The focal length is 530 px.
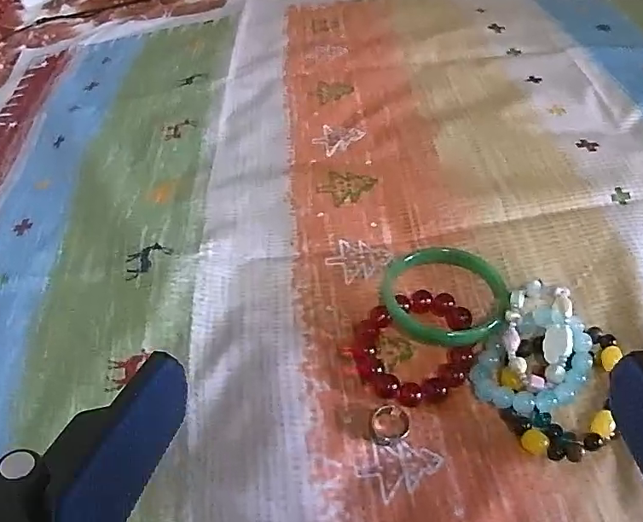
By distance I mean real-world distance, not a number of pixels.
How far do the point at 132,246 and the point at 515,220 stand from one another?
0.264m

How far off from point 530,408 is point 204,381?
17.2 centimetres

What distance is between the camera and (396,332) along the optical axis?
29.0 centimetres

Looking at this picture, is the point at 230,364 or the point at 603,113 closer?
the point at 230,364

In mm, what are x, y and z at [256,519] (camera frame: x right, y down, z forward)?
(-34, 121, 224)

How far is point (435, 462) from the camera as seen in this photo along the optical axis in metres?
0.236

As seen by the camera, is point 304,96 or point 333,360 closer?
point 333,360

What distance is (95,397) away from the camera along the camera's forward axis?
278 millimetres

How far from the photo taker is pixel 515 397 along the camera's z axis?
9.61 inches

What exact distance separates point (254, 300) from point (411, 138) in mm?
186

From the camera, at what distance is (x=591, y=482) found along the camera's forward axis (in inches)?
8.37

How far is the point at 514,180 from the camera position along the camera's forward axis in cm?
35.5

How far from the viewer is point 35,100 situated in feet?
1.744

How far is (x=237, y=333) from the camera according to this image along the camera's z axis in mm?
299

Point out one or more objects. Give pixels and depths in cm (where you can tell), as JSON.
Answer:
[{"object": "striped bedspread", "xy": [217, 247], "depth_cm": 34.8}, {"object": "small ring", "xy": [388, 425]}, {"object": "pale blue bead bracelet", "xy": [529, 376]}, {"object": "green bangle", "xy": [445, 293]}, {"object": "multicolour bead bracelet", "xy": [559, 438]}, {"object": "red bead bracelet", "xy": [408, 360]}]

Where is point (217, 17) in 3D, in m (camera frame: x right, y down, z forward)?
(-0.140, -0.301, 0.603)

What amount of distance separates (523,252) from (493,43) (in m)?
0.292

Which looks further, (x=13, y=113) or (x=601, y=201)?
(x=13, y=113)
